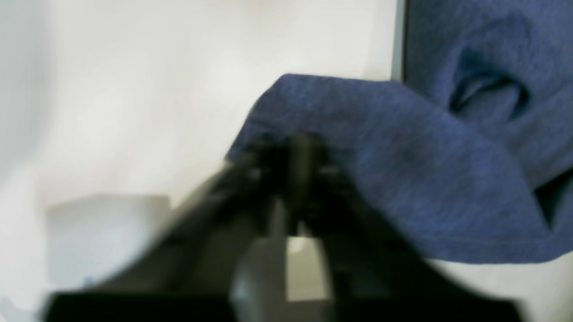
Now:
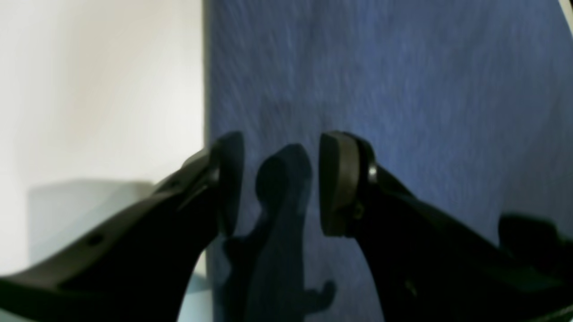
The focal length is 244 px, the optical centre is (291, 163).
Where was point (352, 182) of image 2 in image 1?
moved
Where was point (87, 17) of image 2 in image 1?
out of view
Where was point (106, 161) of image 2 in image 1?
out of view
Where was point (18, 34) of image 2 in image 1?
out of view
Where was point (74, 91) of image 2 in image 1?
out of view
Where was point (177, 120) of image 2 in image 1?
out of view
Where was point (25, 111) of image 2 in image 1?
out of view
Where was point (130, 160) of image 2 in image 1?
out of view
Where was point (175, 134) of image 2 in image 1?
out of view
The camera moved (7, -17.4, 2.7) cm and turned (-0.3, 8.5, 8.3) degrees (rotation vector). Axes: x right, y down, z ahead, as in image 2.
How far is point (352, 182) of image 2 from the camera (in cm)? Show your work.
Same point in image 1: it moved, so can't triangulate
Depth ≈ 8.5 cm
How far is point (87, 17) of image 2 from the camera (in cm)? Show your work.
Same point in image 1: out of view, so can't triangulate
Depth ≈ 11.6 cm
